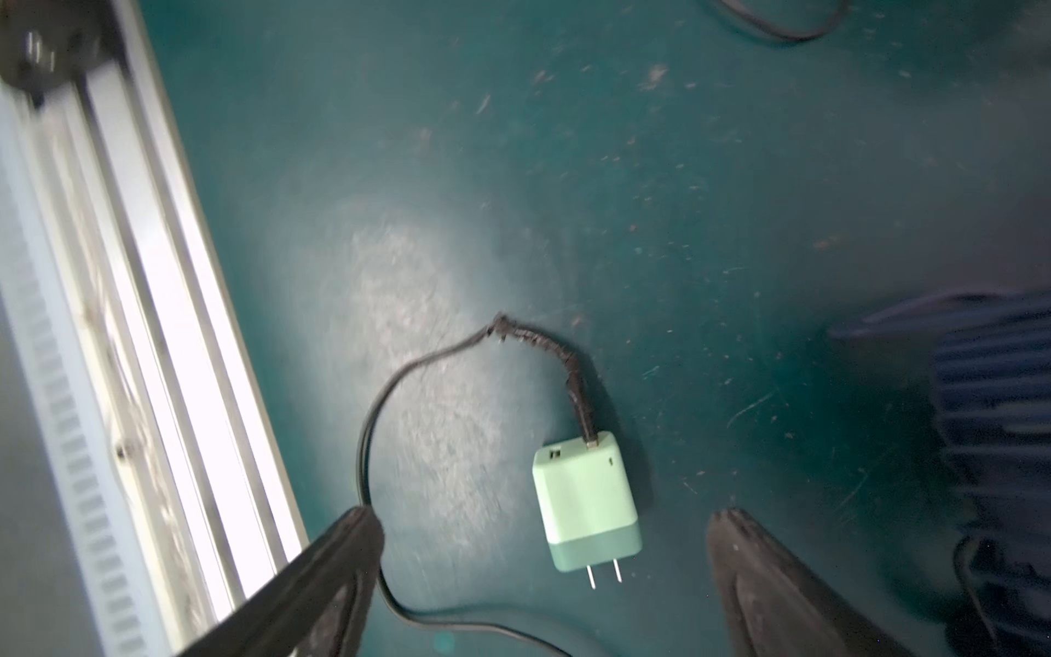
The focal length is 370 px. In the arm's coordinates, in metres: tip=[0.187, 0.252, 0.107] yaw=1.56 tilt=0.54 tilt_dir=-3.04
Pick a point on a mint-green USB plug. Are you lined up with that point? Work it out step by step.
Mint-green USB plug: pixel (585, 498)
Spot straight below the gripper: (550, 444)
Gap right in the picture ~ 0.016 m
Gap up in the picture ~ -0.017 m
Picture right, in the arm's axes = (cos(yaw), sin(yaw)) = (cos(1.56), sin(1.56)) = (0.011, 1.000)
Picture up, in the arm's axes = (-sin(yaw), cos(yaw)) = (-1.000, 0.011)
Move = gap right * picture right + gap up * picture up = 0.016 * (0.011, 1.000) + (-0.017) * (-1.000, 0.011) = (0.017, 0.016) m
Goal = tip + move = (0.187, 0.252) + (0.017, 0.016) = (0.204, 0.268) m
Length of the move = sqrt(0.017**2 + 0.016**2) = 0.023 m
Lined up (within 0.02 m)? 0.023 >= 0.02, so no
